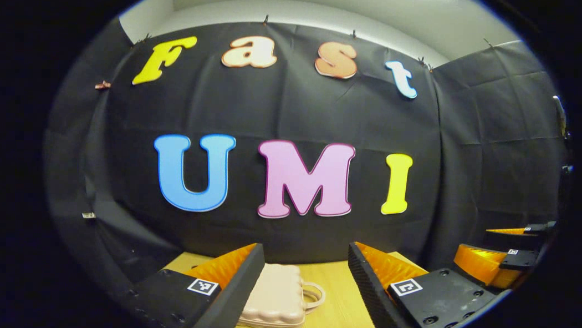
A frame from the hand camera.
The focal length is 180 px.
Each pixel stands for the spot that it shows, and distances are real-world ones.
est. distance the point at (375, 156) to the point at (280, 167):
15.3 inches
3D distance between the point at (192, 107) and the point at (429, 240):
55.0 inches
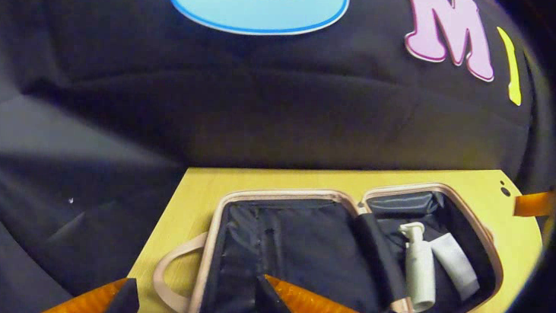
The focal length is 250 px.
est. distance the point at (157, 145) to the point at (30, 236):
16.0 inches
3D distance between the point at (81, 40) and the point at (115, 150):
11.9 inches
